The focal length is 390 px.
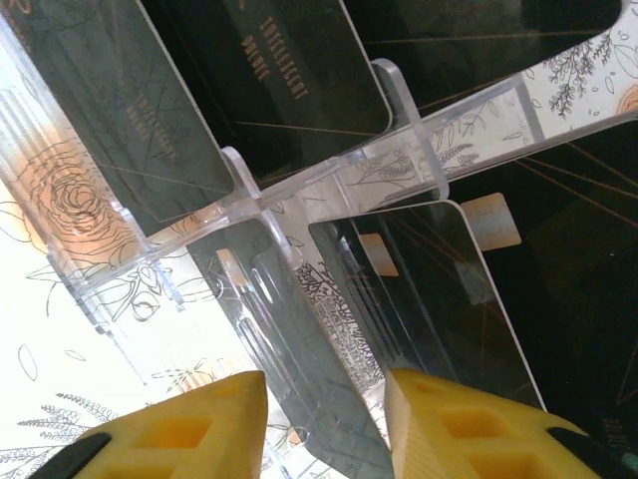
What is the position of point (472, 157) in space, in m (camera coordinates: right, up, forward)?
(0.070, 0.038, 0.180)

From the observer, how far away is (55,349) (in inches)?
5.14

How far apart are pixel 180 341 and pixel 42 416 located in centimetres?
5.0

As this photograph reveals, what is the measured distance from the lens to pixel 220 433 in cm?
6.4

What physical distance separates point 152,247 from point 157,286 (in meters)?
0.01

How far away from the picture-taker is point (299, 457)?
16.2 cm

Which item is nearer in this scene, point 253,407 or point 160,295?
point 253,407

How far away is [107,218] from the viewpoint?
0.439 ft

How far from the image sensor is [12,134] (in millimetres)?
124

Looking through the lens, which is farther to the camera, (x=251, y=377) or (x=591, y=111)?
(x=591, y=111)

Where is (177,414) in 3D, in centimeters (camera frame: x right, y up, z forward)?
(-2.6, -3.2, 7.1)

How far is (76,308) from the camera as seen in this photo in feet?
0.43

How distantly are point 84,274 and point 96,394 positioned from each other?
0.140ft

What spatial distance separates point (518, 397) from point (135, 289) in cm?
12.3

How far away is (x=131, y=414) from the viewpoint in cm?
7.1

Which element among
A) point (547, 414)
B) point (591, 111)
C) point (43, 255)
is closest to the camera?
point (547, 414)

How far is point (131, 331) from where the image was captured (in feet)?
0.45
